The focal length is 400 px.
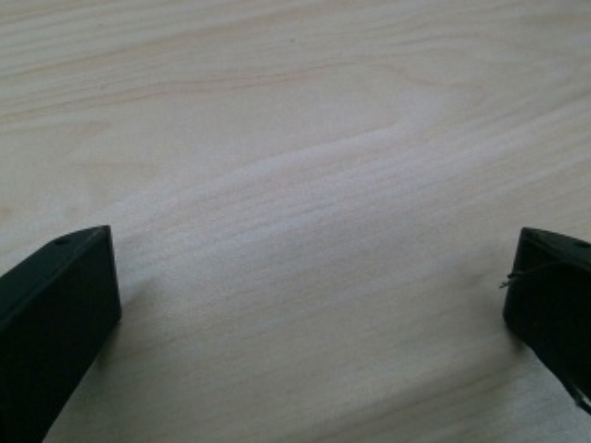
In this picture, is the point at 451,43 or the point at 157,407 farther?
the point at 451,43

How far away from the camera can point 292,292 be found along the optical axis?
0.11 meters

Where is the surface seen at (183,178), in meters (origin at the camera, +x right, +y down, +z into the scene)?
(-0.034, -0.013, 0.119)

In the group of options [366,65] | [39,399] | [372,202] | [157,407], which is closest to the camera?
[39,399]

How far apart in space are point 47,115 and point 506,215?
14.6 centimetres

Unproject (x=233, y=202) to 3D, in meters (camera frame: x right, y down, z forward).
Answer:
(-0.018, -0.006, 0.116)

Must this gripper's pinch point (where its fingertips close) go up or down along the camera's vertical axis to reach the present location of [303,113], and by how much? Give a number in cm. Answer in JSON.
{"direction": "up", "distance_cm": 4.3}

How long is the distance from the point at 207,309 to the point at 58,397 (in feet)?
0.14

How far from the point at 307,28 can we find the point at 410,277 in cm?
9.7

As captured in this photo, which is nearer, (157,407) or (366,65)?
(157,407)

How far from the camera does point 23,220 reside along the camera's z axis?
0.11 meters

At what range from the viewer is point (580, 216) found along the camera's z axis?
4.68 inches

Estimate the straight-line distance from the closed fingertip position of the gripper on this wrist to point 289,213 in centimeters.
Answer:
1.2

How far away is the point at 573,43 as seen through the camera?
147 mm

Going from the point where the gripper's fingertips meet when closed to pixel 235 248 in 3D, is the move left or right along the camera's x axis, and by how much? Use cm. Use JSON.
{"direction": "left", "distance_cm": 2.1}

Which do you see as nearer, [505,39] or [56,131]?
[56,131]

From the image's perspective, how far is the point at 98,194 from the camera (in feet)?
0.38

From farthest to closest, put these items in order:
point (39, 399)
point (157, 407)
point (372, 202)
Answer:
point (372, 202) → point (157, 407) → point (39, 399)

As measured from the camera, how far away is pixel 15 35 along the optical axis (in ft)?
0.46

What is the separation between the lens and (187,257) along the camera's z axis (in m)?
0.11

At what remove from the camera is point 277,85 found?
135 mm

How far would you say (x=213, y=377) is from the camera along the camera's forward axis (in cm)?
9.7

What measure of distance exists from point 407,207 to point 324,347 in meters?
0.05

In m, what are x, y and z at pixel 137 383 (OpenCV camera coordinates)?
(-0.039, 0.040, 0.096)

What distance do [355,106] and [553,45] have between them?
0.255 feet

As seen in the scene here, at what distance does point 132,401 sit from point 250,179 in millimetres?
67

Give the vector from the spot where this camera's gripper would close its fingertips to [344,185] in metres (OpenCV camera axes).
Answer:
(0.011, -0.018, 0.006)
